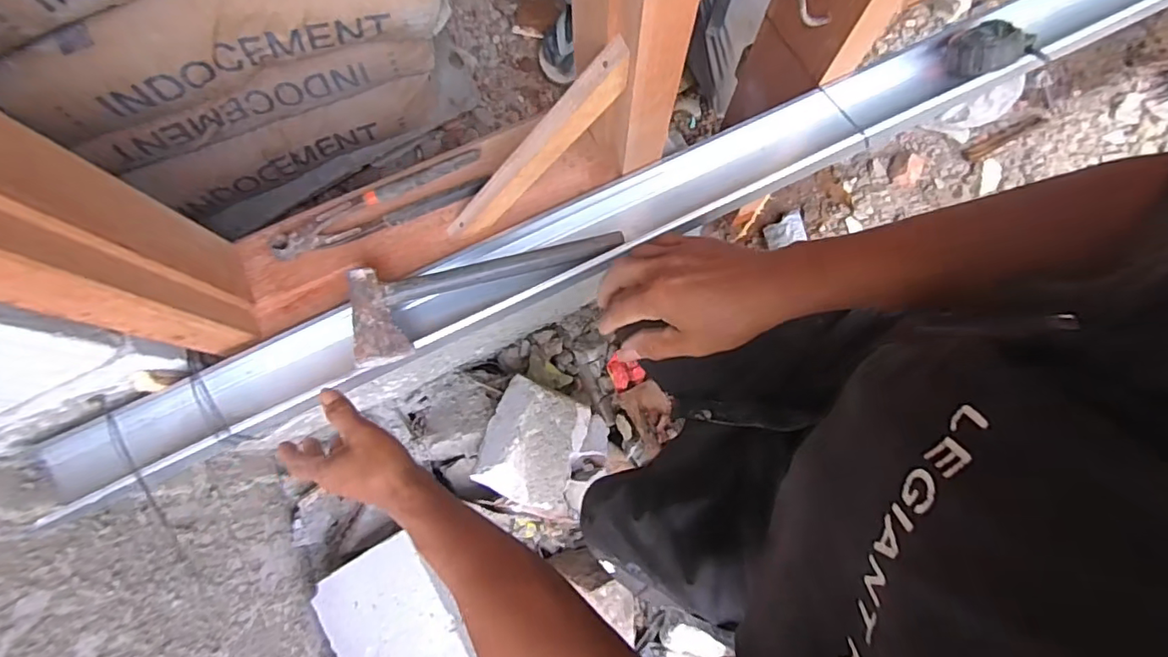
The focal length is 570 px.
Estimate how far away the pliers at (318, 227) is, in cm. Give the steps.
Edge pixels: (268, 244), (480, 155)
True span across the line of sight ~ 23.2 cm
Span in pixels = sqrt((480 - 268)**2 + (244 - 155)**2) = 230 px
Depth = focal length * true span / span in pixels = 570 * 23.2 / 230 = 57.5 cm
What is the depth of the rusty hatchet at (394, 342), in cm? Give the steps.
Edge pixels: (348, 282), (623, 244)
True span across the line of sight ~ 27.9 cm
Span in pixels = sqrt((623 - 348)**2 + (282 - 244)**2) = 278 px
Depth = focal length * true span / span in pixels = 570 * 27.9 / 278 = 57.2 cm
